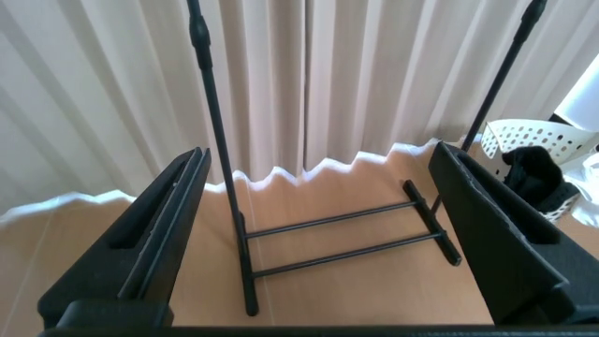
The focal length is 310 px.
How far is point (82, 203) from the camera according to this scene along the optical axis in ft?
4.36

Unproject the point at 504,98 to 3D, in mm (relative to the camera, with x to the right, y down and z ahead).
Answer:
(1015, -335, 1474)

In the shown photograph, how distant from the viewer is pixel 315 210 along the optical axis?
1.31m

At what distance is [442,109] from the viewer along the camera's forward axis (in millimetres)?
1435

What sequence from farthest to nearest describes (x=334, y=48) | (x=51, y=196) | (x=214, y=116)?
(x=51, y=196), (x=334, y=48), (x=214, y=116)

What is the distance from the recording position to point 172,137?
1177mm

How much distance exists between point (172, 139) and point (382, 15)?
891mm

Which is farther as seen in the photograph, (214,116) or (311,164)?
(311,164)

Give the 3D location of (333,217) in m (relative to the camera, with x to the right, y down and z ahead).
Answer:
(0.153, 0.206, 1.262)

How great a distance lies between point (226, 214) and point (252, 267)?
0.883 feet

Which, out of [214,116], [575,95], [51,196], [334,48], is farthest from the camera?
[575,95]

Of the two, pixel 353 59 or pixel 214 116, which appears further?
pixel 353 59

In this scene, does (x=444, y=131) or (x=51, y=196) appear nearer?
(x=51, y=196)

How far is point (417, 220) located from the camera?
4.144 ft

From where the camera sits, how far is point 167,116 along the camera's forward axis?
3.654ft

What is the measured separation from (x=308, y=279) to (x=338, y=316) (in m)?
0.16

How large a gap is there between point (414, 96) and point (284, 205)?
0.76 m

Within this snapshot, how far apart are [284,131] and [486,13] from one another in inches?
34.67

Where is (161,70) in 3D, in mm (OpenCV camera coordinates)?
(-438, -314, 990)

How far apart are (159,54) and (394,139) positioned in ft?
3.54

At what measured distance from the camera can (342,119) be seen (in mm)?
1294

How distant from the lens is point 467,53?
1.25 metres

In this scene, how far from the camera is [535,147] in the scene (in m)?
1.00
